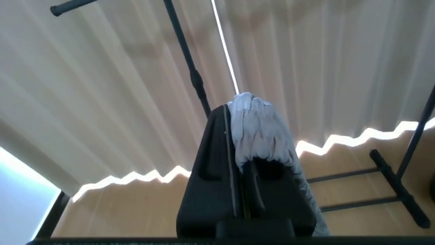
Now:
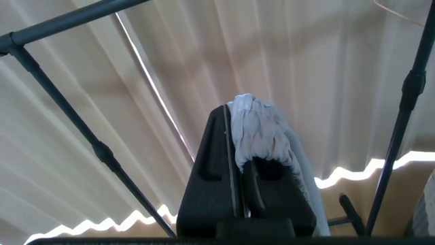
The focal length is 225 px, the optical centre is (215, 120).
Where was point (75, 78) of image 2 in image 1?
[155, 26]
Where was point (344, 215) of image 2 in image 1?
[374, 166]
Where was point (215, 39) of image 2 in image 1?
out of view
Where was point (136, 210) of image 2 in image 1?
[178, 165]
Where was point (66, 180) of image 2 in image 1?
[126, 129]
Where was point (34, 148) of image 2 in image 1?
[105, 95]
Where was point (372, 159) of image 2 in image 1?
[403, 121]
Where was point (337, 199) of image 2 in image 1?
[367, 153]
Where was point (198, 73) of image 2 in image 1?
[261, 26]
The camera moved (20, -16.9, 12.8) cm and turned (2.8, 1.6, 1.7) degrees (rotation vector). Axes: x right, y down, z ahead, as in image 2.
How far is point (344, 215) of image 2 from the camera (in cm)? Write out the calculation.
Match in image 1: (374, 166)
Lens distortion: small
Without the rotation = (374, 166) rotated by (-2.8, -1.6, -1.7) degrees = (368, 172)
Shift in y = 172 - 215 = -43 px
Pixels from centre = 172 - 120 = 52 px
Depth = (focal length × move down - pixels from centre × move ahead) / shift = (225 × (-16.9) - 52 × 12.8) / (-43) = (-3802.5 - 665.6) / (-43) = -4468.1 / (-43) = 103.9 cm
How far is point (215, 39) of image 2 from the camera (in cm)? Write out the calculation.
Match in image 1: out of view, so can't triangulate
Depth by eye ≈ 70.3 cm
